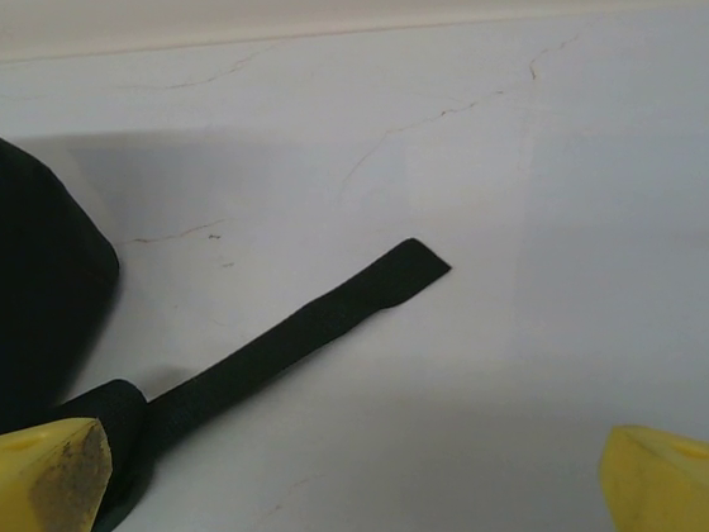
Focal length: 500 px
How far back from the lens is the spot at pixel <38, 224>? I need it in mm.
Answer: about 189 mm
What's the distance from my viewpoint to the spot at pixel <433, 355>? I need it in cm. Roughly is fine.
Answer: about 19 cm
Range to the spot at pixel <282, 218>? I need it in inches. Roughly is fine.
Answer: about 10 in
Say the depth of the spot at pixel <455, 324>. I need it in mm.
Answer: about 197 mm
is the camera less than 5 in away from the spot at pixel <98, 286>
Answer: no
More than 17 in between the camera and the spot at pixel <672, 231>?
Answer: no
